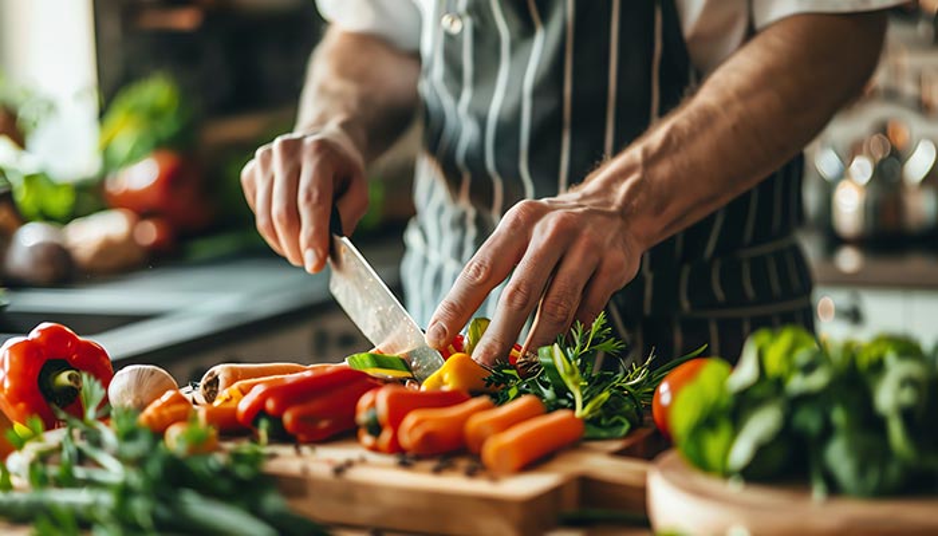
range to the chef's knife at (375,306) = 174.1 cm.
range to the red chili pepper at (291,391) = 147.0 cm.
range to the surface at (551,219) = 160.8 cm.
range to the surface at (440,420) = 139.9 cm.
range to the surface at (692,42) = 198.8 cm.
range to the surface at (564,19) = 198.8 cm.
